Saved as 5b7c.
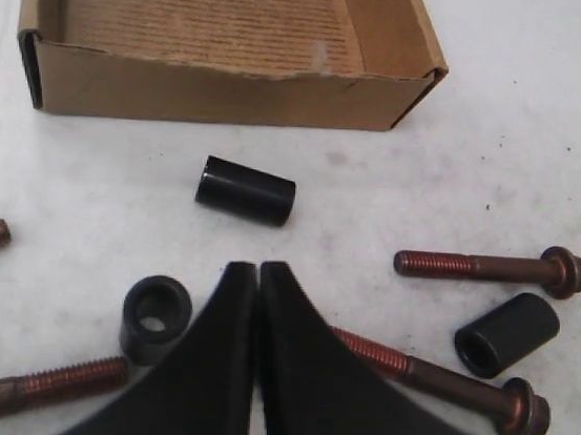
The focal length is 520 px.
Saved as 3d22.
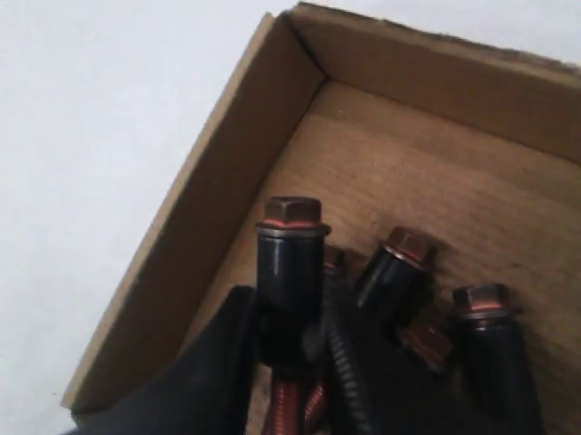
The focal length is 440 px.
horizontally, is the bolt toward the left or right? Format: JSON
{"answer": "right"}
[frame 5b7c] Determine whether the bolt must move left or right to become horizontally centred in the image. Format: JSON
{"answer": "left"}
